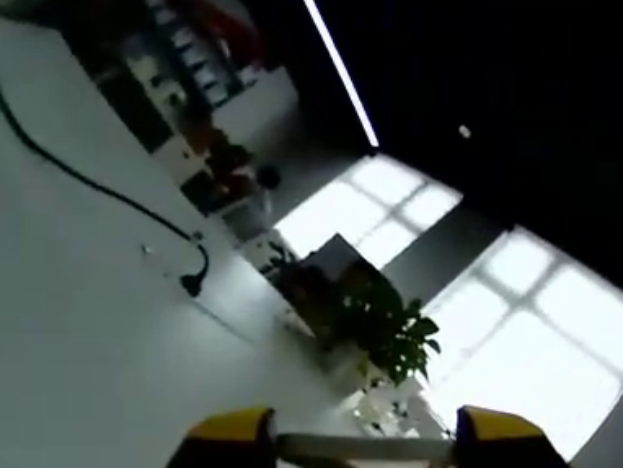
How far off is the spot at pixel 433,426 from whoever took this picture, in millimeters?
1977 mm
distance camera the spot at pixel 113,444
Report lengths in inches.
6.0 in
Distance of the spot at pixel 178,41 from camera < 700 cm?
yep
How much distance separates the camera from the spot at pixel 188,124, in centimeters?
264.9 cm
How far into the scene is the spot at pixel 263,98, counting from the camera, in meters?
4.812 m
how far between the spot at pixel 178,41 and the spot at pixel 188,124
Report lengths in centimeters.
216.6 cm
